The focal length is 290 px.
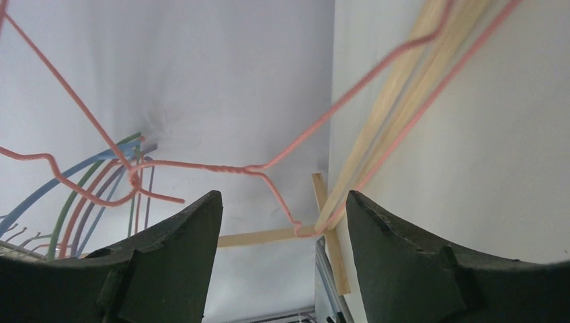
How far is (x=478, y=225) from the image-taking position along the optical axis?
0.230 meters

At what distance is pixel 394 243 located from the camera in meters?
0.084

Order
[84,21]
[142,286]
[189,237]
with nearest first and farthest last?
[142,286] < [189,237] < [84,21]

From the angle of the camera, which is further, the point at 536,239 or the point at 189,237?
the point at 536,239

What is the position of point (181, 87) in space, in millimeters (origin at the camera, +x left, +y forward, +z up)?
(214, 586, 151)

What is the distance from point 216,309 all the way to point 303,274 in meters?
0.293

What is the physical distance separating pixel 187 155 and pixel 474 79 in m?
0.574

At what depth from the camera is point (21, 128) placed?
22.30 inches

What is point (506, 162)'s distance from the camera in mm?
200

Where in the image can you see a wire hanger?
(228, 168)

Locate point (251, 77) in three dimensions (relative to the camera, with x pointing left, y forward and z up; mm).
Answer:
(75, 599, 173)

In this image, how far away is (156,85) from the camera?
1.891 ft

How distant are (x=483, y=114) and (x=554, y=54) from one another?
0.058 m

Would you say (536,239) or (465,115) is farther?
(465,115)

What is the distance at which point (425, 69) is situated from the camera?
0.251m

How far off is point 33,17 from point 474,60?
2.168ft

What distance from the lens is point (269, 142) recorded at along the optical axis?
673 mm

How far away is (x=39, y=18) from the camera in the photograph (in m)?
0.494
